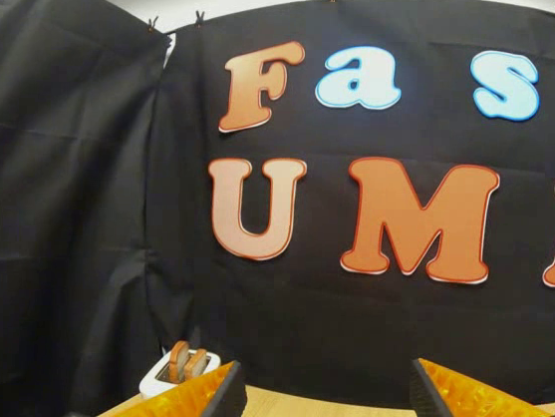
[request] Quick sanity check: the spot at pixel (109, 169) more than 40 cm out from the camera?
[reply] Yes.
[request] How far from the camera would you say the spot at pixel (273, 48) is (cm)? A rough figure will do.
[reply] Roughly 92 cm.
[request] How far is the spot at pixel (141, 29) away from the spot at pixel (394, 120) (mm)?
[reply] Somewhere around 1022 mm.
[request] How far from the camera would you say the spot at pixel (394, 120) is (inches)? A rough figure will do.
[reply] The depth is 30 in.
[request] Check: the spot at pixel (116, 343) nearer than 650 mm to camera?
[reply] No.
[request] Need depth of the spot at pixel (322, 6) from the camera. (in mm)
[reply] The depth is 870 mm.
